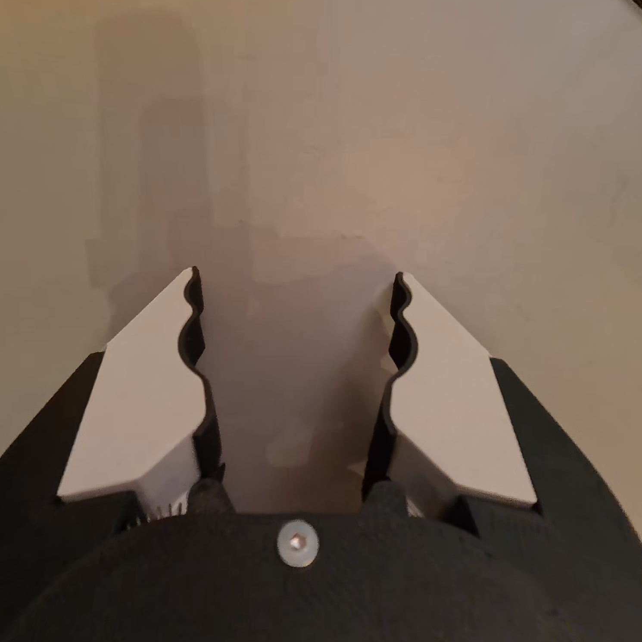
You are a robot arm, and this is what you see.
Of the point at (625, 90) and the point at (262, 160), the shallower in depth is the point at (262, 160).
Along the camera's viewing axis, the point at (207, 48) is 0.171m out.
In the comparison between the point at (374, 97) and the point at (419, 578), the closer to the camera is the point at (419, 578).
Relative to the camera, the point at (575, 415) sits at a depth of 0.153m.
